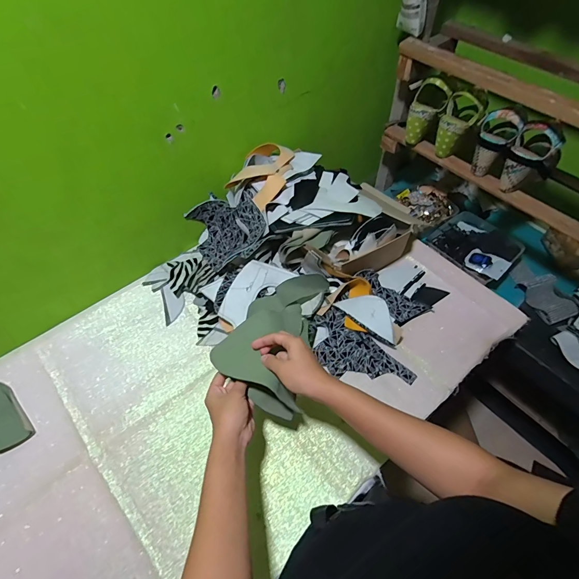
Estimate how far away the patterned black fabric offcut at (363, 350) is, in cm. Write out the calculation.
Edge pixels: (326, 312), (411, 384)
Physical span: about 21.0 cm
Apparent span = sqrt((411 - 326)^2 + (384 - 312)^2) = 111 px
Focal length: about 340 px
Depth = focal length * physical span / apparent span = 340 * 21.0 / 111 = 64.3 cm
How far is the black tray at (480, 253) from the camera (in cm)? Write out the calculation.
Edge pixels: (442, 224), (511, 270)
Physical span: about 22.3 cm
Apparent span = sqrt((511 - 442)^2 + (270 - 224)^2) = 83 px
Depth = focal length * physical span / apparent span = 340 * 22.3 / 83 = 91.3 cm
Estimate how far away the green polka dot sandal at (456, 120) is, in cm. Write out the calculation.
Edge pixels: (478, 99), (435, 154)
Physical span: about 16.3 cm
Apparent span = sqrt((478 - 435)^2 + (154 - 99)^2) = 70 px
Depth = focal length * physical span / apparent span = 340 * 16.3 / 70 = 79.2 cm
